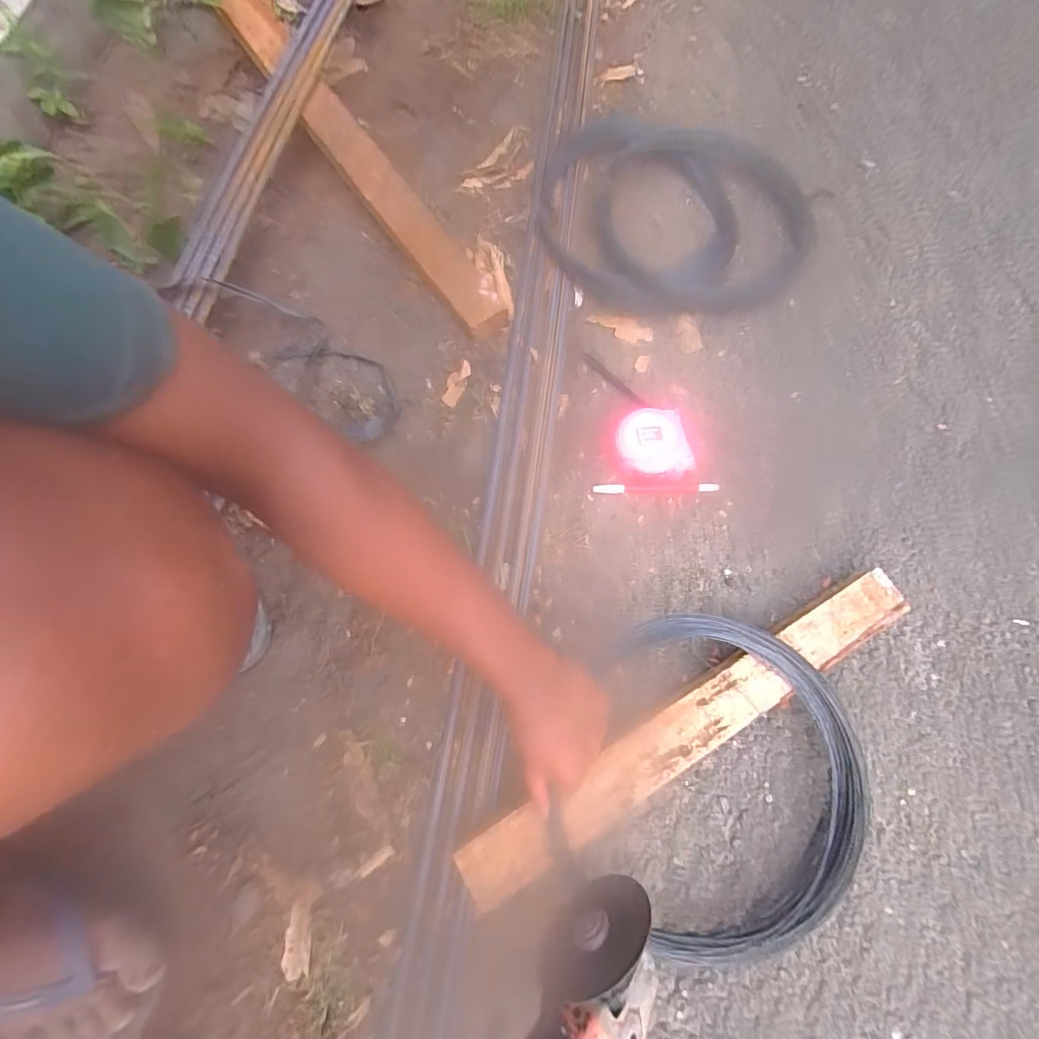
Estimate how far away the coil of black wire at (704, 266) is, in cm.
70.4
